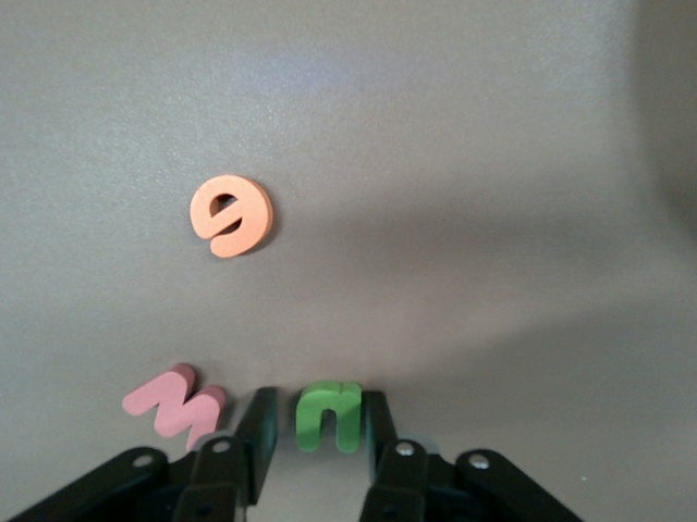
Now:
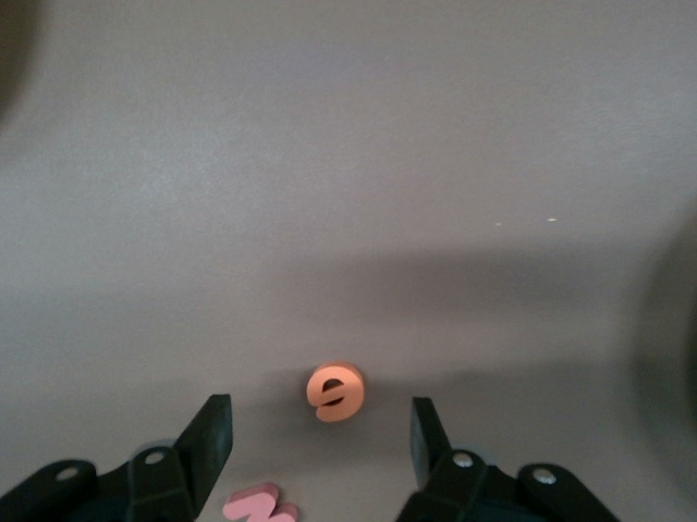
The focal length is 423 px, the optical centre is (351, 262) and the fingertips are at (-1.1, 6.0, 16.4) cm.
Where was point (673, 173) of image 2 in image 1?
out of view
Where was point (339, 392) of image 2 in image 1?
[235, 212]
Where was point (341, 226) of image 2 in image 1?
out of view
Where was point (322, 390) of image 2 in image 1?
[212, 213]
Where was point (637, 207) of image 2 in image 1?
out of view
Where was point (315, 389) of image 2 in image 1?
[202, 212]
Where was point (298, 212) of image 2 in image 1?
out of view
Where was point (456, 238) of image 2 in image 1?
out of view
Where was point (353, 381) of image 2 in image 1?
[252, 194]
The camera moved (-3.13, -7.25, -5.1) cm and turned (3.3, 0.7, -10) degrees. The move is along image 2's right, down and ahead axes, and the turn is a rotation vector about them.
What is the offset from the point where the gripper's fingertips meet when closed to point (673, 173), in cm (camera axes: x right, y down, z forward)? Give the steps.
In image 1: out of view, so can't triangulate
Depth by eye ≈ 18.0 cm
Right of the camera ≈ 13.9 cm
Down from the camera ≈ -3.9 cm
From the fingertips = (right, down, depth) − fingertips = (13.9, -3.9, 18.0) − (-1.1, 6.0, 16.4) = (15.0, -9.9, 1.6) cm
Would the fingertips close on that exact spot? no
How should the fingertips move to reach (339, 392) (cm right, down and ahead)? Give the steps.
In image 1: (235, 212)
Lens distortion: small
Without the rotation = (235, 212) rotated by (-3.3, -0.7, 10) degrees = (239, 217)
Disparity in y = 217 − 392 = -175 px
Pixels from centre = 217 − 262 = -45 px
Depth = (focal length × move down − pixels from centre × move ahead) ÷ disparity = (423 × (-7.25) − (-45) × (-5.1)) ÷ (-175) = (-3066.75 − 229.5) ÷ (-175) = -3296.25 ÷ (-175) = 18.8 cm
Right of the camera = (x − centre x) × depth ÷ focal length = (339 − 351) × 18.8 ÷ 423 = -0.5 cm
Down from the camera = (y − centre y) × depth ÷ focal length = (392 − 262) × 18.8 ÷ 423 = 5.8 cm
From the fingertips = (right, down, depth) − fingertips = (-0.5, 5.8, 18.8) − (-1.1, 6.0, 16.4) = (0.6, -0.2, 2.4) cm
Would the fingertips close on that exact spot? no
